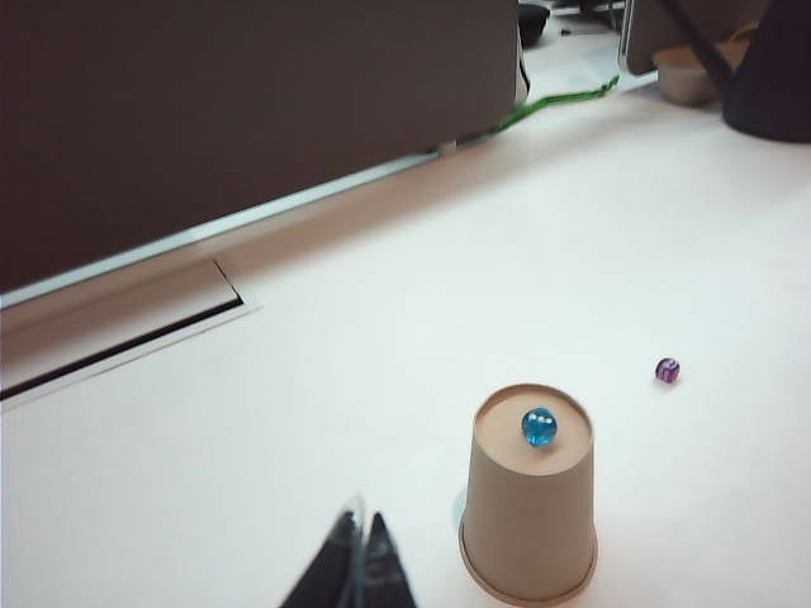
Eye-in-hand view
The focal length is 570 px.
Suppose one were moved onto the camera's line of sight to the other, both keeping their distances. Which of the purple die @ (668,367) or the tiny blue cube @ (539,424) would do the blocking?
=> The tiny blue cube.
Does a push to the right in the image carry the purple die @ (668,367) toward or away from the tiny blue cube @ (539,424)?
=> Away from.
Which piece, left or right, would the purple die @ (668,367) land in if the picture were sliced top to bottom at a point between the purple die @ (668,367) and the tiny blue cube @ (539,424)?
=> Right.
